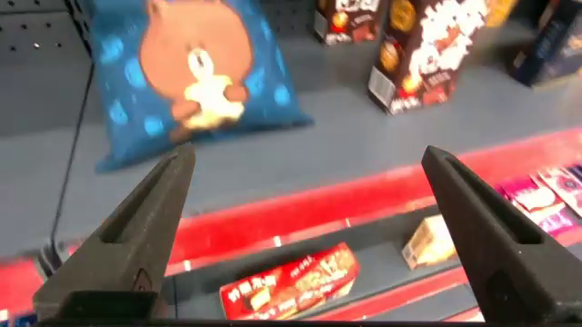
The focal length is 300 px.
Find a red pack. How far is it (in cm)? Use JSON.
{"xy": [292, 289], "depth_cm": 49.1}
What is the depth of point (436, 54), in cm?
29.4
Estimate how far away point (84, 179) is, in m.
0.251
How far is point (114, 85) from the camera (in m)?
0.224
